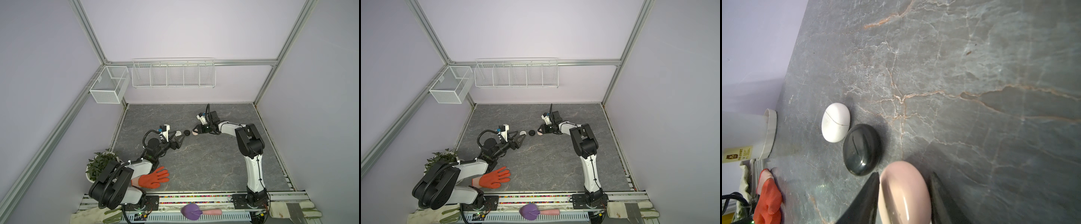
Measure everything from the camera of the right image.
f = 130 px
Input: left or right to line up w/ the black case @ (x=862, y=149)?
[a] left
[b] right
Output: a
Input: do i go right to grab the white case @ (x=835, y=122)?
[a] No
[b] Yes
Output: a
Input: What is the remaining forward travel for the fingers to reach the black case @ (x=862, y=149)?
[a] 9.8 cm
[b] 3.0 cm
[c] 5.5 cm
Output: b
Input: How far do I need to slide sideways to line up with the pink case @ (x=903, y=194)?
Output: 0.1 cm to the right
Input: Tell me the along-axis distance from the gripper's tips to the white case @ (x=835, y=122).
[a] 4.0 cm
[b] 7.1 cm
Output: b
